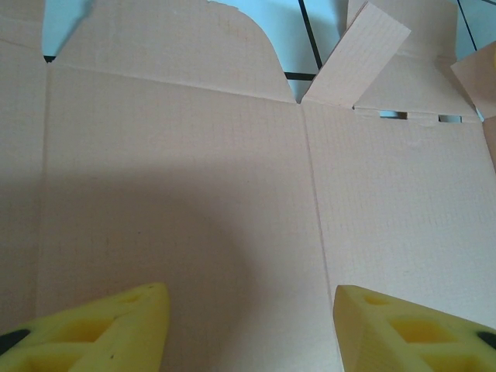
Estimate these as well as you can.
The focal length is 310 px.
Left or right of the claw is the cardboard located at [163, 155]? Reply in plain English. Left, no doubt.
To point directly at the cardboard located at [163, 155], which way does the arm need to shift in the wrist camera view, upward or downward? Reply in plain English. Shift up, then it points at the cardboard located at [163, 155].
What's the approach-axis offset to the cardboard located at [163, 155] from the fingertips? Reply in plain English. I'd say 35 millimeters.
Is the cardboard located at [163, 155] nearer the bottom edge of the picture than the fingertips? No.
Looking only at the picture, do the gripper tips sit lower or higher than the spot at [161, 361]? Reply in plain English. The gripper tips are higher in the picture.
